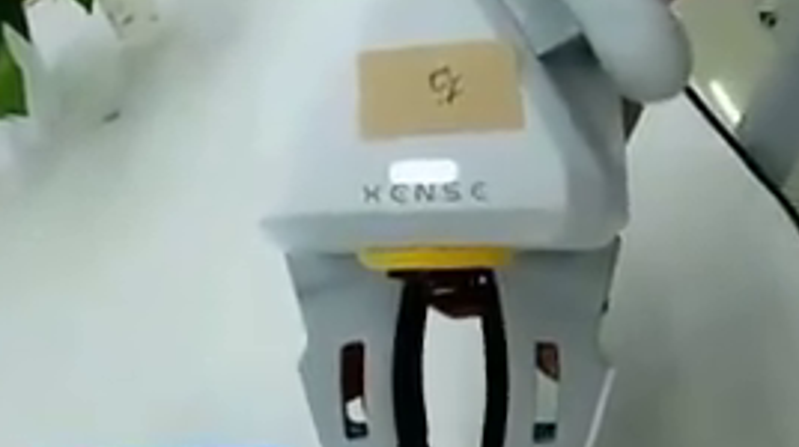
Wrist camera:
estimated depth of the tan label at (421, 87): 9.5 cm.
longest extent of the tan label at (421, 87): 2.4 cm.
